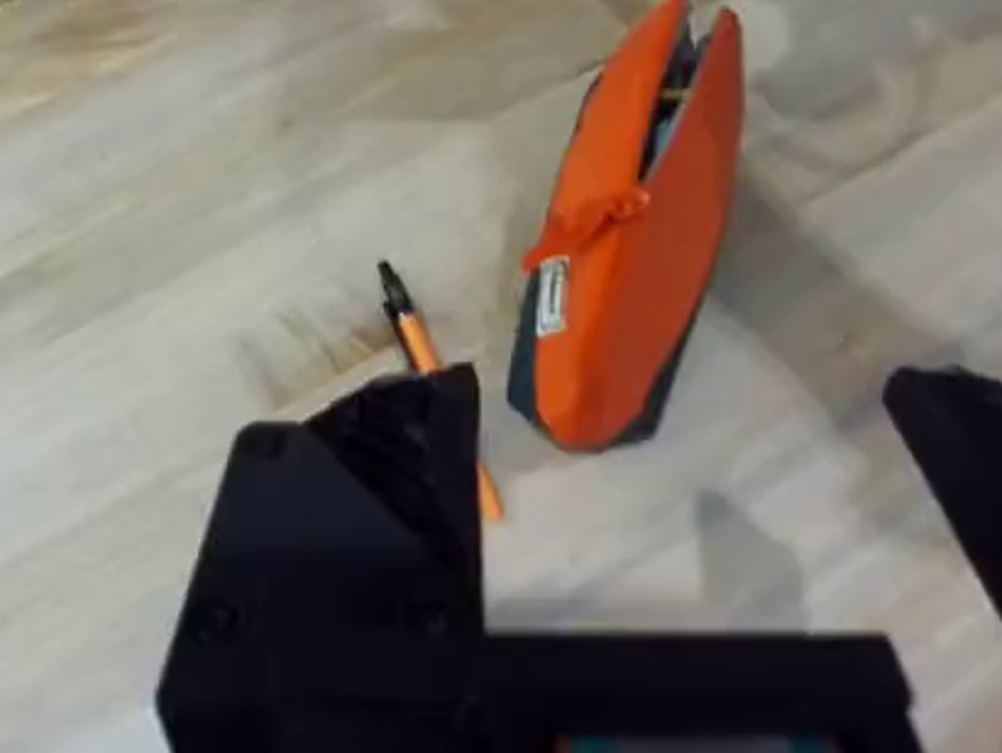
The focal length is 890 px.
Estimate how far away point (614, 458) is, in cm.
43.7
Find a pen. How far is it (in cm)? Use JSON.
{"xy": [406, 323], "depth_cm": 44.8}
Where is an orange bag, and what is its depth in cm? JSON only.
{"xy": [619, 262], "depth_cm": 37.5}
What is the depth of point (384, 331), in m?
0.457
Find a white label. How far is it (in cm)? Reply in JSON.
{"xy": [553, 267], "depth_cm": 42.0}
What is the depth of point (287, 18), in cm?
52.2
